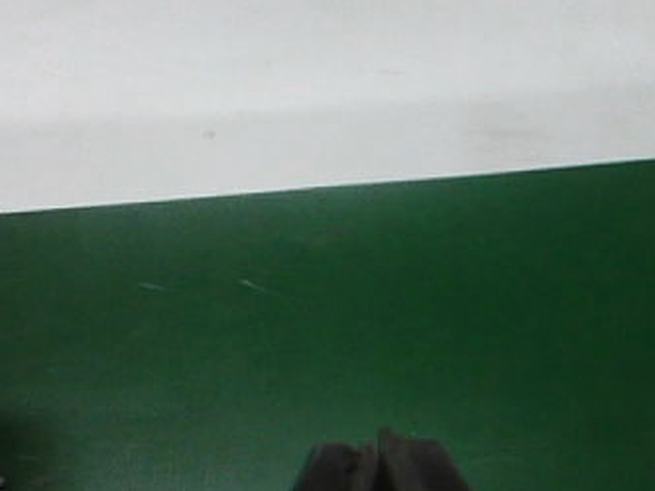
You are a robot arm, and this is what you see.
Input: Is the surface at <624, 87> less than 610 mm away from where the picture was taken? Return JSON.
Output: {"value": true}
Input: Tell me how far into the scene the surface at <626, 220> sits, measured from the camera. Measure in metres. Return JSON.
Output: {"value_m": 0.316}
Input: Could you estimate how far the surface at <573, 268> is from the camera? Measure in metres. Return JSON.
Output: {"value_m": 0.309}
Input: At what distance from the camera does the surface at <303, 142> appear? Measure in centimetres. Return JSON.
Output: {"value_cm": 40.7}
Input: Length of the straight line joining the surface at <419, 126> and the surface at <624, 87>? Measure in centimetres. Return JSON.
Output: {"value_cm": 9.3}
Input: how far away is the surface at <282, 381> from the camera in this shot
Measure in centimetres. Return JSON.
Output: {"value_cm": 29.3}
